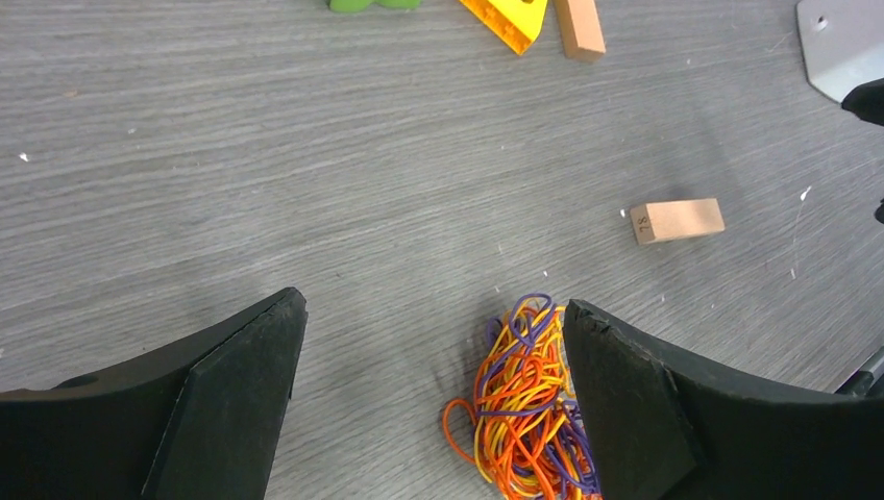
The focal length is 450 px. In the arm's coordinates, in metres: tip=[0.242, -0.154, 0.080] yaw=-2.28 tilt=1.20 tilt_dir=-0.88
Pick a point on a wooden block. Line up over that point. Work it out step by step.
Wooden block: at (667, 221)
Where the gripper would land: (373, 329)
Offset right in the image ≈ 0.190 m
Offset up in the image ≈ 0.078 m
Image right, in the arm's axes = (cos(yaw), sin(yaw)) = (cos(-2.28), sin(-2.28)) = (-0.651, -0.759)
Image up, in the arm's axes = (-sin(yaw), cos(yaw)) = (0.759, -0.651)
Move = offset right * image right + offset up * image up = 0.190 * (-0.651, -0.759) + 0.078 * (0.759, -0.651) = (-0.064, -0.195) m
Target = tip + move = (0.242, -0.154) + (-0.064, -0.195) = (0.178, -0.349) m
Length of the move = sqrt((-0.064)^2 + (-0.195)^2) = 0.205 m
Lined up before the move (within 0.02 m)? 0.205 >= 0.02, so no
